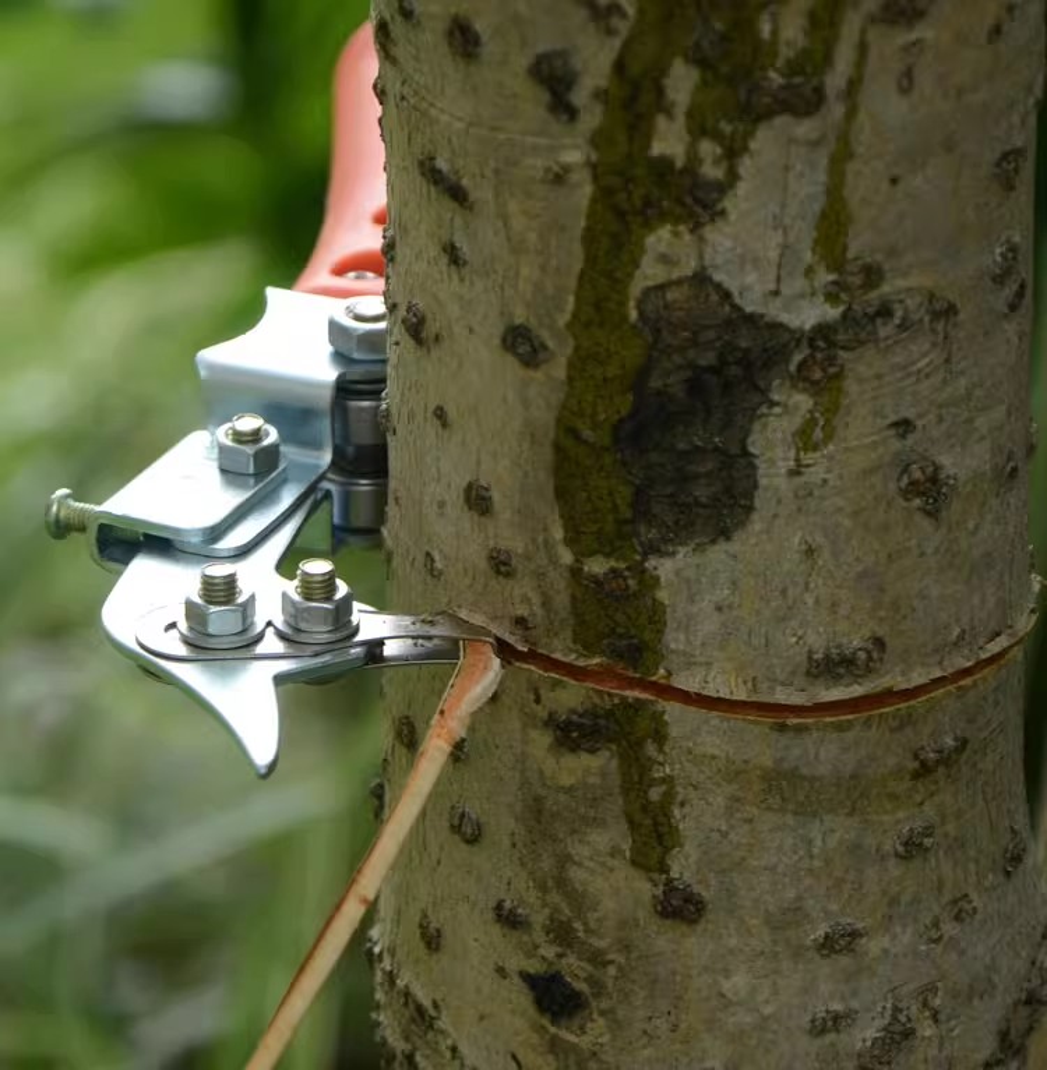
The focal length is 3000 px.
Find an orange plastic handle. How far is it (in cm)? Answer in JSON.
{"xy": [353, 184], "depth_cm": 46.6}
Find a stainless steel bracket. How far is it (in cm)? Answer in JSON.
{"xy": [257, 523], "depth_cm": 38.5}
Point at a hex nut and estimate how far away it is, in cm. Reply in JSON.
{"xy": [318, 610], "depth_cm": 35.7}
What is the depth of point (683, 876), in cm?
35.1
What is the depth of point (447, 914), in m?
0.371
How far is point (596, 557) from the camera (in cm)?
33.6
